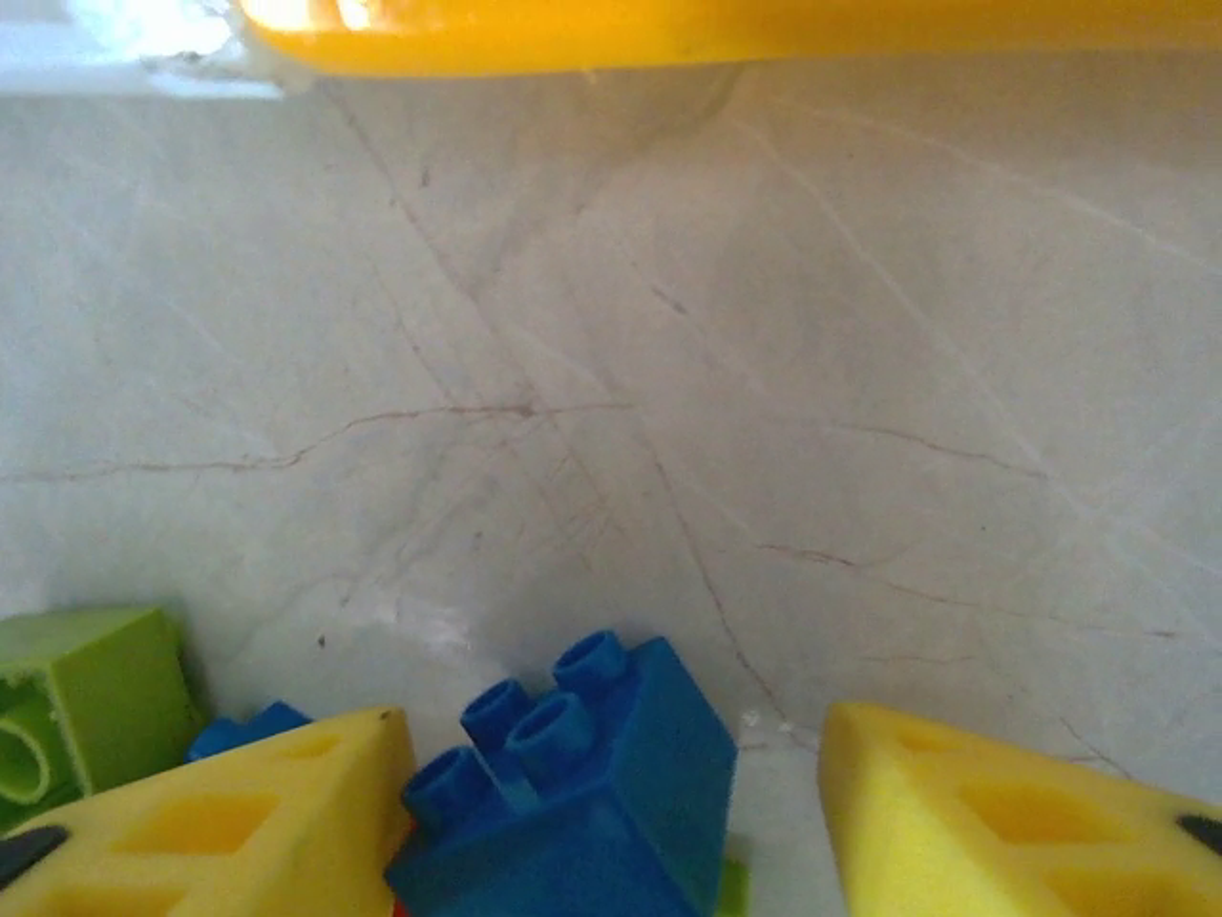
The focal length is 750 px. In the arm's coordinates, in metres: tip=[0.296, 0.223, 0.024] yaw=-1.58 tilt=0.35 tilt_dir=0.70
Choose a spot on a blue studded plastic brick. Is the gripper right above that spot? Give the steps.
Blue studded plastic brick: at (583, 807)
Where the gripper would land: (614, 744)
Offset right in the picture ≈ 0.001 m
Offset up in the picture ≈ 0.005 m (as if seen from straight overhead; perspective puts the point's pixel below the landing spot)
Picture right, in the arm's axes = (cos(yaw), sin(yaw)) = (cos(-1.58), sin(-1.58)) = (-0.009, -1.000)
Picture up, in the arm's axes = (-sin(yaw), cos(yaw)) = (1.000, -0.009)
Move = offset right · picture right + offset up · picture up = 0.001 · (-0.009, -1.000) + 0.005 · (1.000, -0.009) = (0.005, -0.001) m
Target = tip + move = (0.296, 0.223) + (0.005, -0.001) = (0.301, 0.222) m
Distance to move = √(0.005² + (-0.001)²) = 0.005 m
Lined up (within 0.02 m)? 0.005 < 0.02, so yes
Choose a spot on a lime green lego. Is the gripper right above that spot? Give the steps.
Lime green lego: at (100, 715)
Where the gripper would land: (614, 744)
Offset right in the picture ≈ -0.072 m
Offset up in the picture ≈ -0.002 m
Picture right, in the arm's axes = (cos(yaw), sin(yaw)) = (cos(-1.58), sin(-1.58)) = (-0.009, -1.000)
Picture up, in the arm's axes = (-sin(yaw), cos(yaw)) = (1.000, -0.009)
Move = offset right · picture right + offset up · picture up = -0.072 · (-0.009, -1.000) + (-0.002) · (1.000, -0.009) = (-0.001, 0.072) m
Target = tip + move = (0.296, 0.223) + (-0.001, 0.072) = (0.295, 0.295) m
Distance to move = √((-0.001)² + 0.072²) = 0.072 m
Lined up (within 0.02 m)? 0.072 ≥ 0.02, so no
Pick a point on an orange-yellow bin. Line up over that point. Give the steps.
Orange-yellow bin: at (337, 37)
Where the gripper would land: (614, 744)
Offset right in the picture ≈ -0.016 m
Offset up in the picture ≈ 0.074 m
Picture right, in the arm's axes = (cos(yaw), sin(yaw)) = (cos(-1.58), sin(-1.58)) = (-0.009, -1.000)
Picture up, in the arm's axes = (-sin(yaw), cos(yaw)) = (1.000, -0.009)
Move = offset right · picture right + offset up · picture up = -0.016 · (-0.009, -1.000) + 0.074 · (1.000, -0.009) = (0.074, 0.015) m
Target = tip + move = (0.296, 0.223) + (0.074, 0.015) = (0.370, 0.238) m
Distance to move = √(0.074² + 0.015²) = 0.076 m
Lined up already (within 0.02 m)? 0.076 ≥ 0.02, so no
